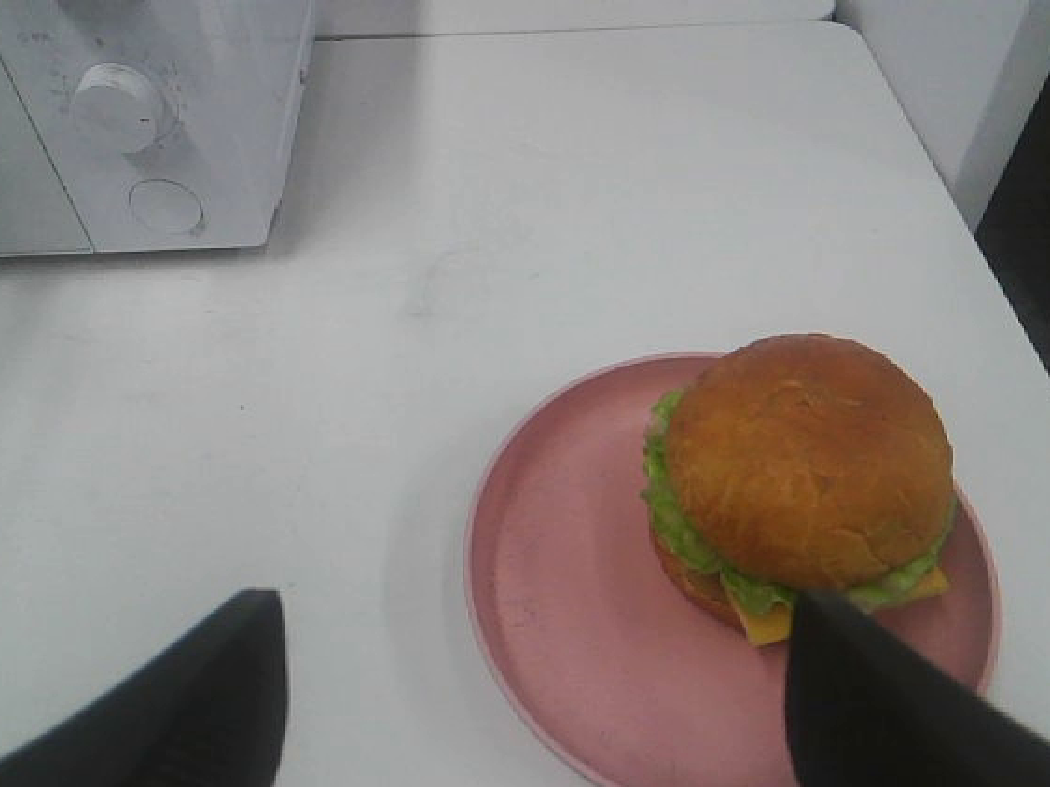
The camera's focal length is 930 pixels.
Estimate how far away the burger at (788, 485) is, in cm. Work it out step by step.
True size ≈ 10.7 cm
Opposite edges: (650, 527), (945, 438)
Size in the image = sqrt((945 - 650)^2 + (527 - 438)^2) = 308 px
Depth = focal length * true size / size in the image = 930 * 10.7 / 308 = 32.3 cm
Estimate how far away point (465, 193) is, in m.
0.56
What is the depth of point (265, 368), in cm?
47.4
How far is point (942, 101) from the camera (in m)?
0.56
